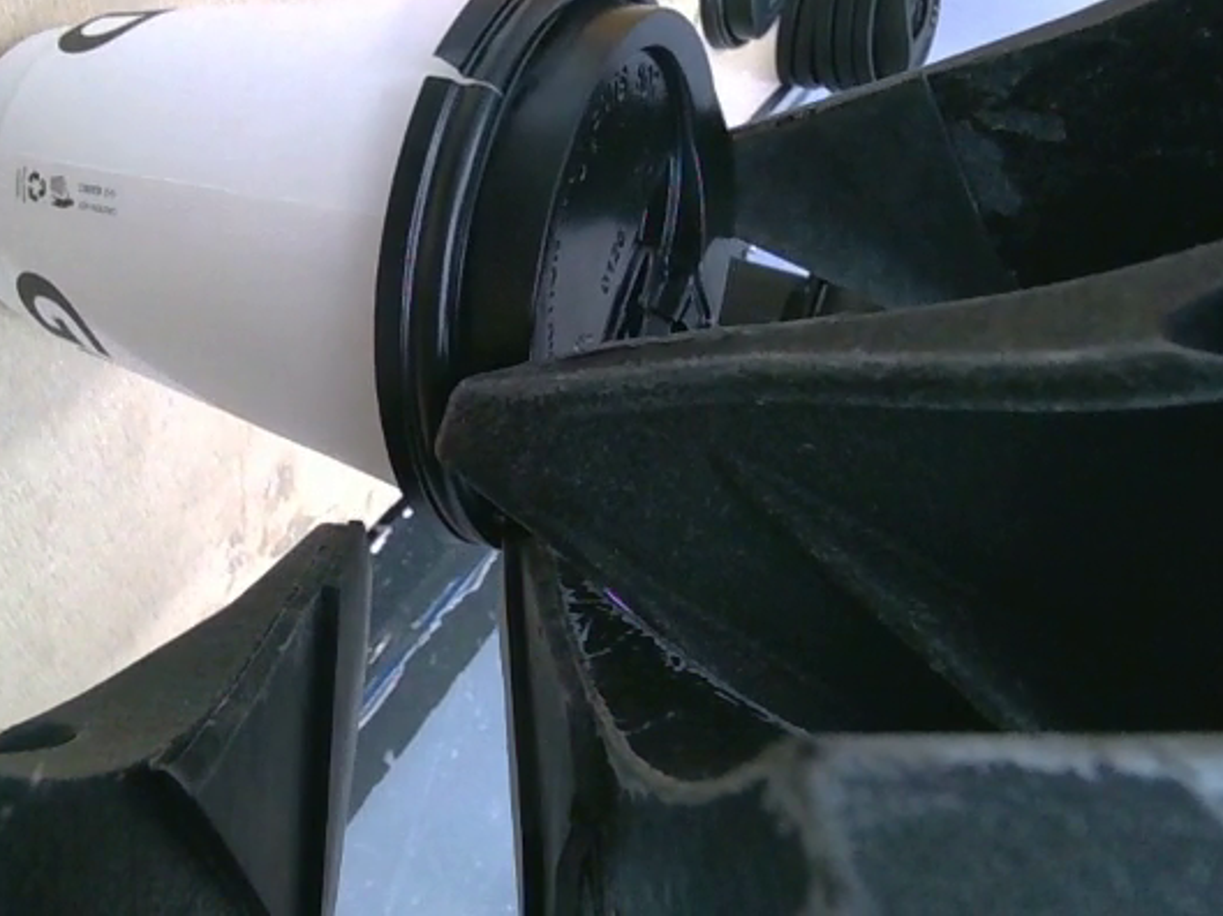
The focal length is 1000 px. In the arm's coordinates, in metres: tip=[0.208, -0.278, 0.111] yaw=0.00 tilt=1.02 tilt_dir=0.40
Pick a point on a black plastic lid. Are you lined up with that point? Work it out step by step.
Black plastic lid: at (565, 163)
Where the gripper would land if lowered straight down: (5, 350)
Error right in the picture ≈ 0.009 m
Error up in the picture ≈ 0.057 m
Picture right, in the arm's axes = (cos(yaw), sin(yaw)) = (cos(0.00), sin(0.00)) = (1.000, 0.000)
Picture up, in the arm's axes = (-sin(yaw), cos(yaw)) = (0.000, 1.000)
Move = error right × picture right + error up × picture up = 0.009 × (1.000, 0.000) + 0.057 × (0.000, 1.000) = (0.009, 0.057) m
Goal = tip + move = (0.208, -0.278) + (0.009, 0.057) = (0.217, -0.221) m
Length of the move = √(0.009² + 0.057²) = 0.058 m
Lined up (within 0.02 m)? 0.058 ≥ 0.02, so no
